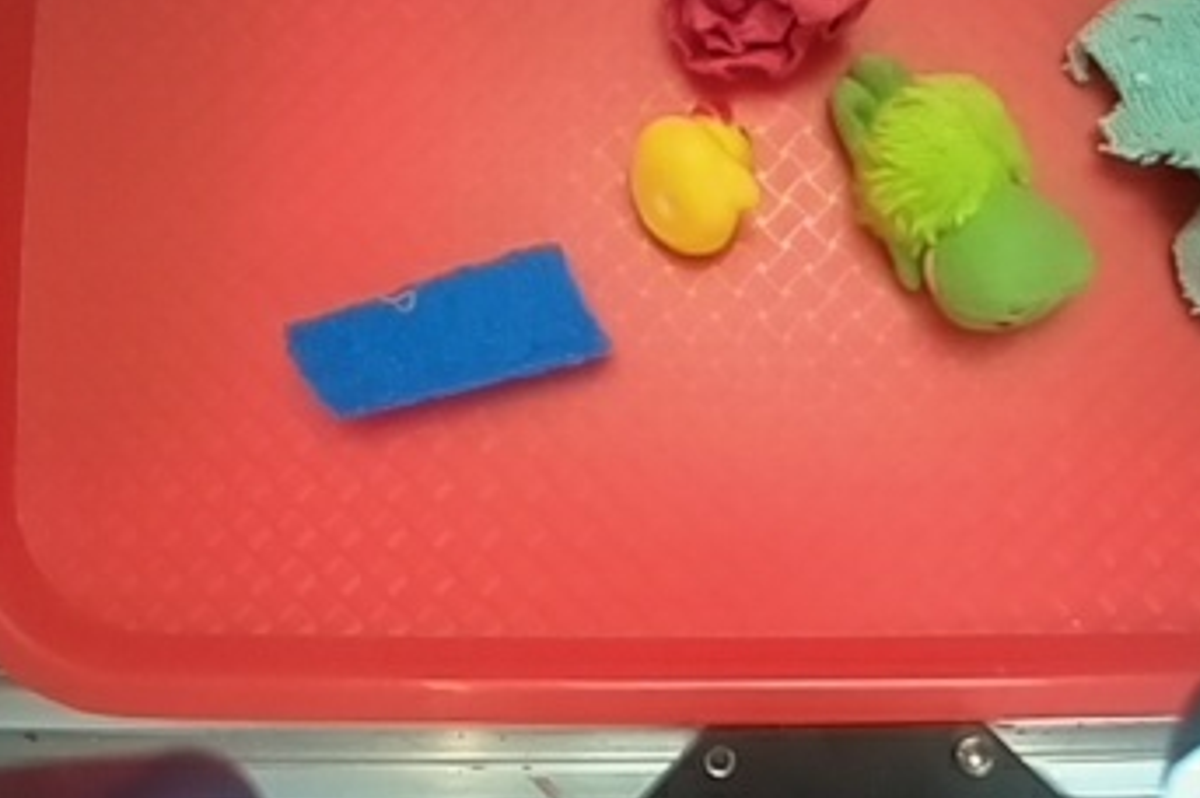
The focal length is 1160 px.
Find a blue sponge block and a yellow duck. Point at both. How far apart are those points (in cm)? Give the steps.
Blue sponge block: pixel (446, 334), depth ≈ 27.7 cm
Yellow duck: pixel (694, 183), depth ≈ 27.6 cm
Gap in the image plane ≈ 7.0 cm
Depth gap = 27.7 - 27.6 = 0.1 cm
Straight-line distance = √(gap in the image plane² + depth gap²) = √(7.0² + 0.1²) = 7.0 cm
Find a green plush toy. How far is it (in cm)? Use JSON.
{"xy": [956, 204], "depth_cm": 26.6}
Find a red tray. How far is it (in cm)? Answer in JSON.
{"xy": [739, 617], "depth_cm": 28.9}
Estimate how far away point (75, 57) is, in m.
0.29
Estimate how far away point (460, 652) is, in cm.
28.5
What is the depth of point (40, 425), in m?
0.29
